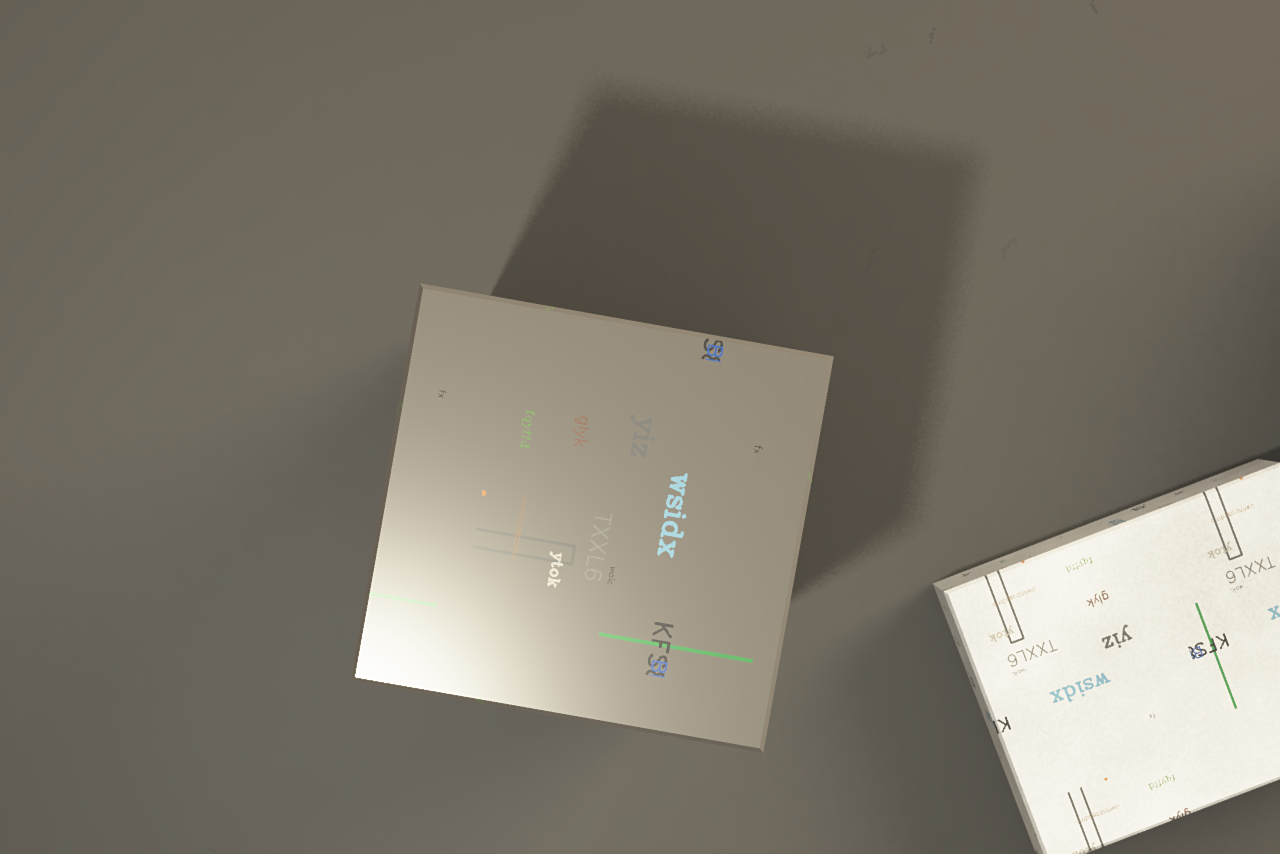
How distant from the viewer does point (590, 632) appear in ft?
1.674

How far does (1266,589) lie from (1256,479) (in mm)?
26

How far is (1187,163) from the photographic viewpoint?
719mm

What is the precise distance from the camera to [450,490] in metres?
0.510

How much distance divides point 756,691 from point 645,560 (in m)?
0.030

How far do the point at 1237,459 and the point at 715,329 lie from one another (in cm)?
13.1

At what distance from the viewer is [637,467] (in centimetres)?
51.0

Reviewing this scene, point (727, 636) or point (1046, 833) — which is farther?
point (1046, 833)

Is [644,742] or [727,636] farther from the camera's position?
[644,742]

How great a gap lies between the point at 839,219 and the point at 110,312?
7.05 inches

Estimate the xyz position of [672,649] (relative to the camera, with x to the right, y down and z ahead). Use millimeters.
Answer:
(6, 38, 510)

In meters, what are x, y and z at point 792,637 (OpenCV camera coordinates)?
(0.037, 0.051, 0.721)

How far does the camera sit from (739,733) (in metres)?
0.511

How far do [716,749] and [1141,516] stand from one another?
0.387 feet

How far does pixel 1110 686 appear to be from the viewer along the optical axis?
2.278ft

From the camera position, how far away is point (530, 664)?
51.0 cm

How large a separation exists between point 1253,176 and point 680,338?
0.257 meters

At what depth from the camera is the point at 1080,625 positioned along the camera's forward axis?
27.32 inches

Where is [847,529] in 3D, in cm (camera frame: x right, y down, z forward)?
(5.1, 2.5, 72.1)

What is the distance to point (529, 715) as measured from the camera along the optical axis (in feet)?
2.368
